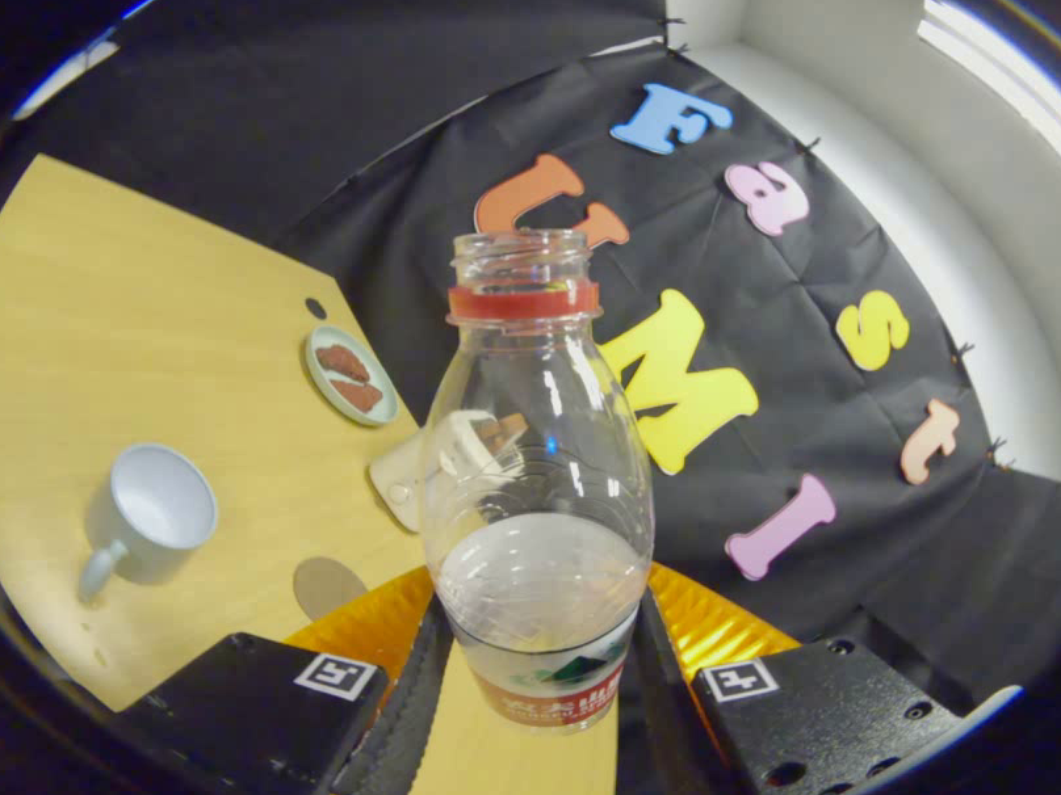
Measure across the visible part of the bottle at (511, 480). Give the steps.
Actual size ≈ 5.3 cm
Edge pixels: (426, 480), (650, 480)
Apparent size = 650 - 426 = 224 px
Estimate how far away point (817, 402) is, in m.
0.876
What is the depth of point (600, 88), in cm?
97.4
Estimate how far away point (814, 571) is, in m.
0.815
